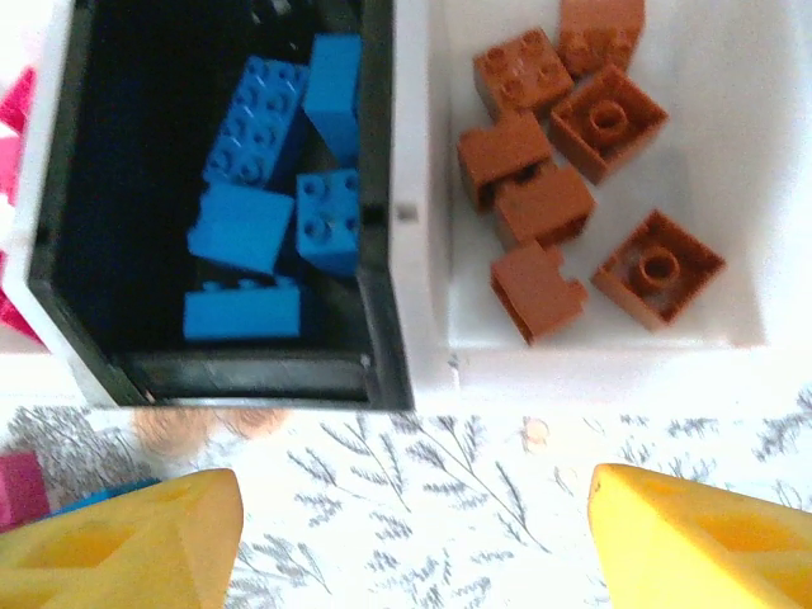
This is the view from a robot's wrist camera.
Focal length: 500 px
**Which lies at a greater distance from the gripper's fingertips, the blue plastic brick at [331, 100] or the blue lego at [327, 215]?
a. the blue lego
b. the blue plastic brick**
b.

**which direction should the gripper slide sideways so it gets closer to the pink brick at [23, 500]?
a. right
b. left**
b.

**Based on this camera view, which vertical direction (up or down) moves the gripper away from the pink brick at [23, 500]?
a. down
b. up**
b.

